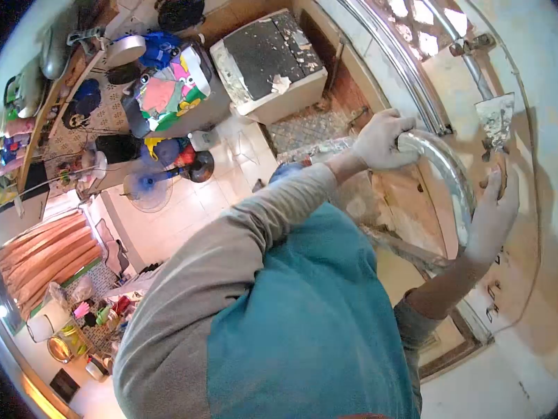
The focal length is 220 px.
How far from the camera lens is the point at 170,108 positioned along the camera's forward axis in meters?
1.08

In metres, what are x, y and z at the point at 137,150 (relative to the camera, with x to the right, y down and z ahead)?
(-1.230, -0.498, 1.499)

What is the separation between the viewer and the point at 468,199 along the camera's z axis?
183 mm

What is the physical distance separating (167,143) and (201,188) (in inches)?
27.13

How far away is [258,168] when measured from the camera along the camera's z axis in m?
1.95

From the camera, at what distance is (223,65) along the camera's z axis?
40.61 inches

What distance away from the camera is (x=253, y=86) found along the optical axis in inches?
41.01

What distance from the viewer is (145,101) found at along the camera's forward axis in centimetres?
108.2

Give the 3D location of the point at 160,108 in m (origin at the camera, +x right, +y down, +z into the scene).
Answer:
(-0.750, -0.622, 1.083)

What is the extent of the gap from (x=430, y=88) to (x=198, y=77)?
3.865ft

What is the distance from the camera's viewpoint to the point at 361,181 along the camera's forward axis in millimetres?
681

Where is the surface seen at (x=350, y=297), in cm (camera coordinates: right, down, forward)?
(9.4, 11.8, 25.8)

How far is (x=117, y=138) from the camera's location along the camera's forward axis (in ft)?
4.41

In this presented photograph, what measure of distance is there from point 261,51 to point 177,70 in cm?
52.2

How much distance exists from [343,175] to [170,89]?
1.25 meters

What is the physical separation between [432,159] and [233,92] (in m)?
1.15

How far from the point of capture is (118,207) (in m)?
2.17

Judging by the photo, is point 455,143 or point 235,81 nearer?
point 455,143

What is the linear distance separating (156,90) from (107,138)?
2.330ft
